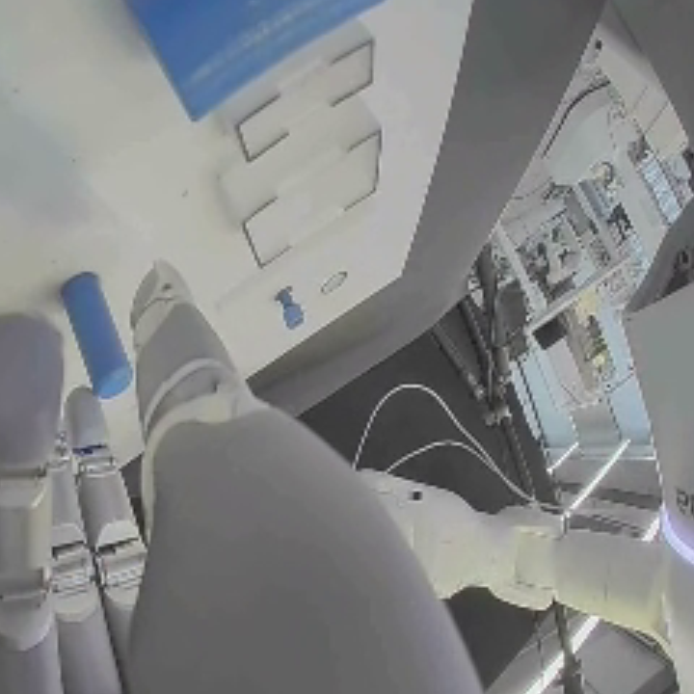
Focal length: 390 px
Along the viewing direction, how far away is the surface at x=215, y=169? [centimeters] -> Close to 15.3 cm.
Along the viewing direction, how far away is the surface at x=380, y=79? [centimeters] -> Close to 16.5 cm.
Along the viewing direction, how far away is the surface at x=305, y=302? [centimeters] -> Close to 30.8 cm.
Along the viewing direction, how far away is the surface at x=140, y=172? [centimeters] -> Close to 12.7 cm.
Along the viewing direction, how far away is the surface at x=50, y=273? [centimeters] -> Close to 12.5 cm.
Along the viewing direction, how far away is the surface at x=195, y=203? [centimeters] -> Close to 15.9 cm.
